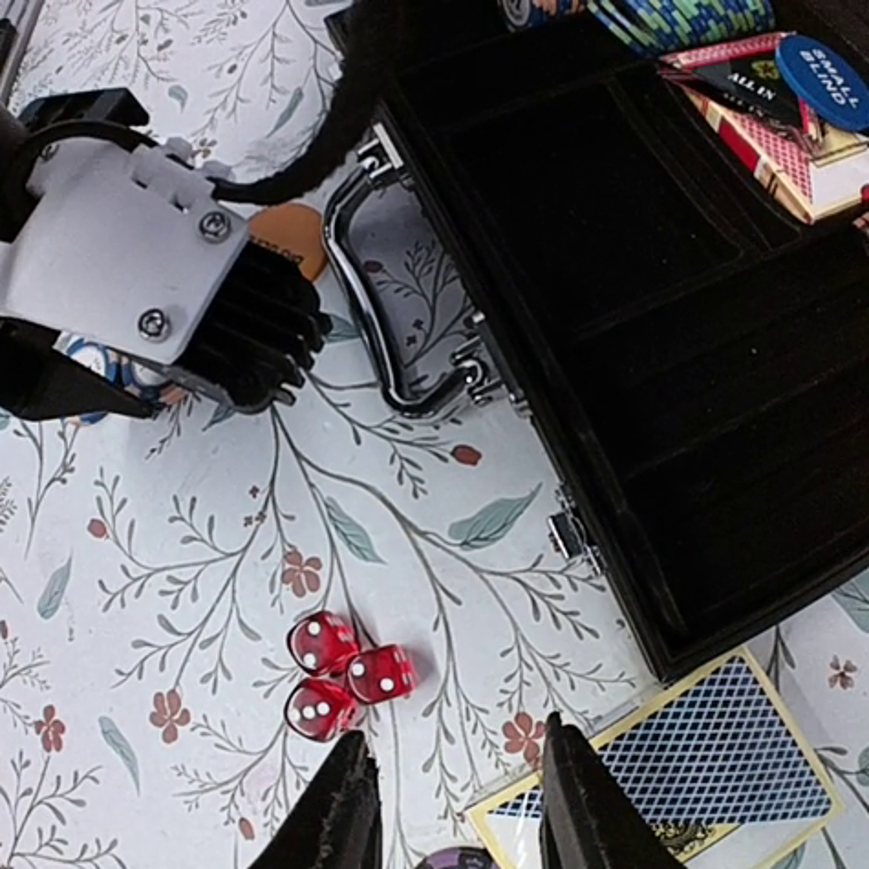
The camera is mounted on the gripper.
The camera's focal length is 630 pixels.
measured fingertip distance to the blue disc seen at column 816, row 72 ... 25.4 centimeters.
